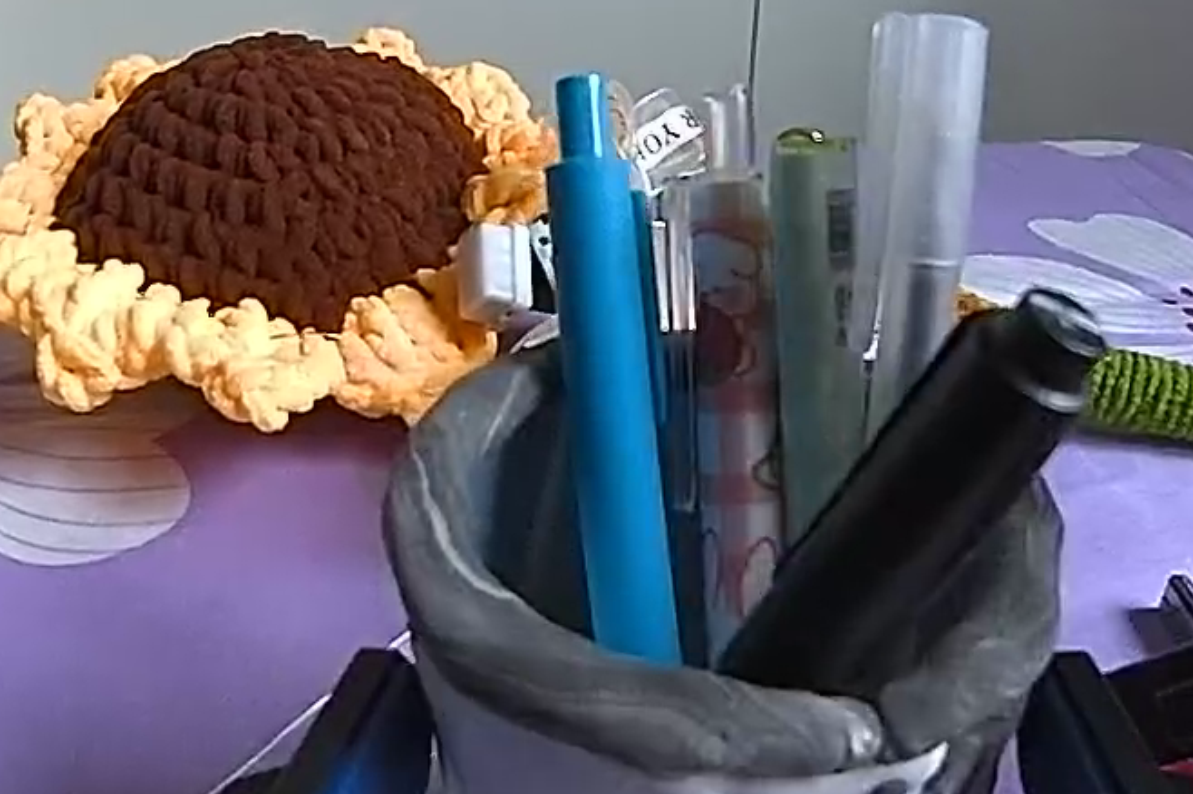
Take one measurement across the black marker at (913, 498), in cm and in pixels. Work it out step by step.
True size ≈ 1.2 cm
Endpoints: (858, 458), (977, 545)
Size in pixels = √((977 - 858)² + (545 - 458)²) = 147 px
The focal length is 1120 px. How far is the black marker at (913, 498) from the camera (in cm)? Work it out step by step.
Distance = focal length × true size / size in pixels = 1120 × 1.2 / 147 = 9.1 cm
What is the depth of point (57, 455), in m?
0.261
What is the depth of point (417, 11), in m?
0.601
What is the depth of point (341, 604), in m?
0.229
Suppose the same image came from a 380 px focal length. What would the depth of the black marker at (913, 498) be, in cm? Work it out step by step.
Distance = focal length × true size / size in pixels = 380 × 1.2 / 147 = 3.1 cm
